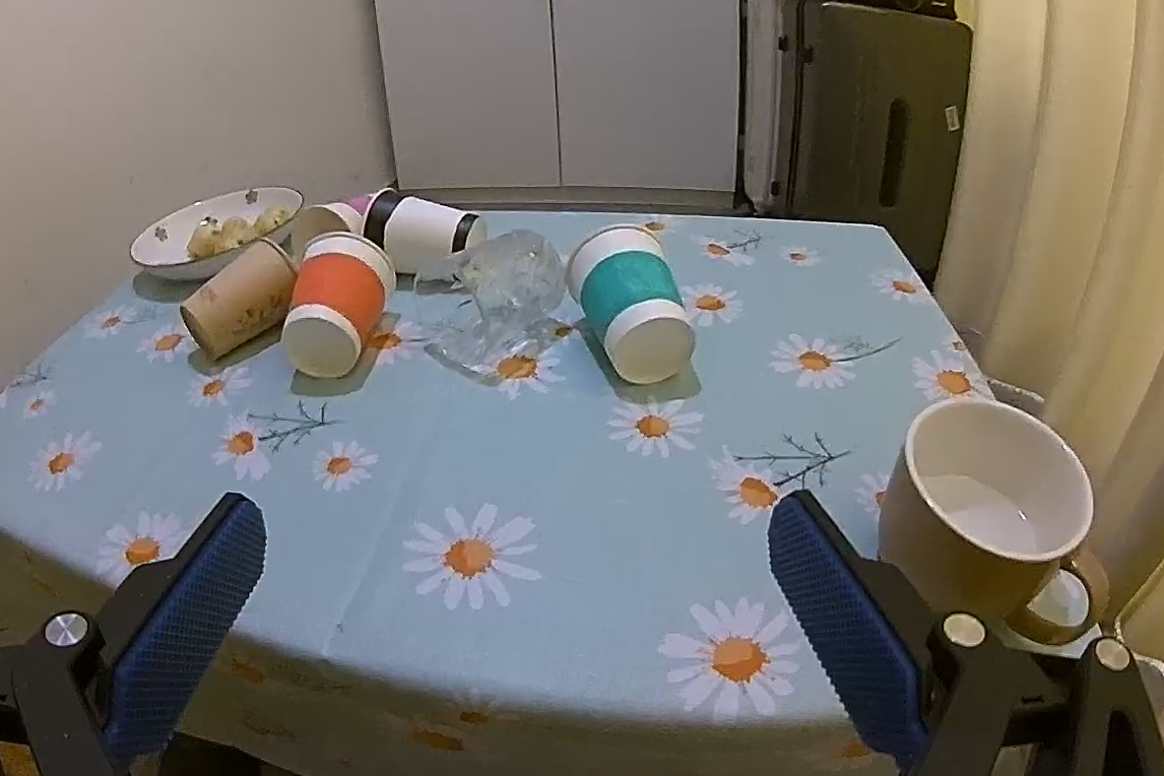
### Compute the norm of the vector from the tan paper cup at (x=242, y=302) to the orange cup at (x=343, y=279).
They're about 8.9 cm apart.

### How wide does the hand have to open to take the orange cup at (x=343, y=279)?
Something like 6.2 cm.

